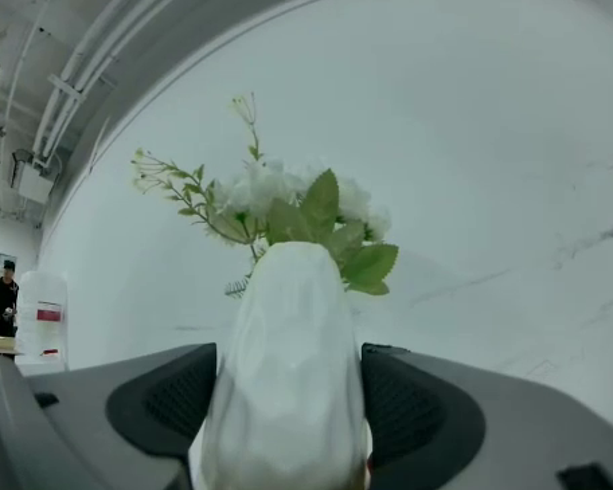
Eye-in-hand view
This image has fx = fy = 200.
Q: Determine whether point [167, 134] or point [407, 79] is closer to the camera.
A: point [407, 79]
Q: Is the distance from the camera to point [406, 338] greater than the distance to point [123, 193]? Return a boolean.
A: false
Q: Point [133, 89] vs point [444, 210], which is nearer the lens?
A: point [444, 210]
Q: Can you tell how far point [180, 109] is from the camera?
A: 61.9 cm
